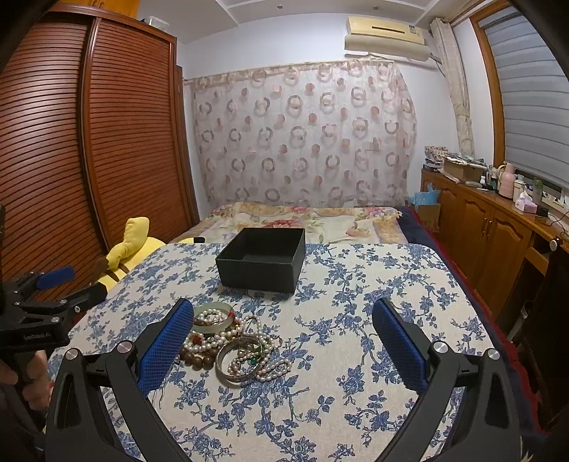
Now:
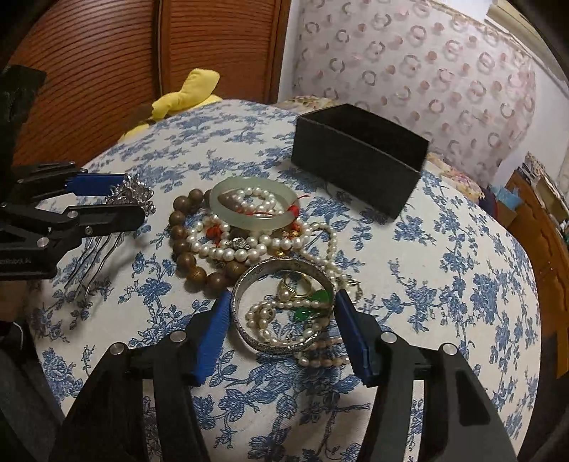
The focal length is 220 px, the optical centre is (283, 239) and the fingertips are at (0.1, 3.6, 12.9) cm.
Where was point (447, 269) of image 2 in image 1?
[338, 304]
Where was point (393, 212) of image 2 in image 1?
[290, 290]
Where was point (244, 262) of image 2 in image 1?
[217, 347]
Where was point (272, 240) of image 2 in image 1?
[226, 333]
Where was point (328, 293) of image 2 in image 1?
[262, 346]
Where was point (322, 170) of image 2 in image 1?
[242, 284]
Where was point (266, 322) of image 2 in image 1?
[237, 369]
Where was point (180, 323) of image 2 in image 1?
[198, 385]
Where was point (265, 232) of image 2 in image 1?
[221, 330]
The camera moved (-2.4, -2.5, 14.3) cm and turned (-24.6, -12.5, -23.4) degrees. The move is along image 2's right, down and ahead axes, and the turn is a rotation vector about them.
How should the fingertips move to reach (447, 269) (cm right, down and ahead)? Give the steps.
In image 1: (338, 304)
Lens distortion: too large to triangulate
Estimated depth ≈ 16.2 cm
Right of the camera ≈ 15.4 cm
Down from the camera ≈ 2.8 cm
From the fingertips = (right, down, depth) - fingertips = (15.4, 2.8, 16.2) - (0.1, 3.6, 12.9) = (15.3, -0.8, 3.3) cm
Between the fingers? no
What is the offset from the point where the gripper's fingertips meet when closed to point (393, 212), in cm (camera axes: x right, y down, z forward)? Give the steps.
In image 1: (290, 290)
Lens distortion: too large to triangulate
Estimated depth ≈ 18.8 cm
Right of the camera ≈ 10.5 cm
Down from the camera ≈ -2.6 cm
From the fingertips = (right, down, depth) - fingertips = (10.5, -2.6, 18.8) - (0.1, 3.6, 12.9) = (10.4, -6.2, 5.9) cm
Between the fingers? no
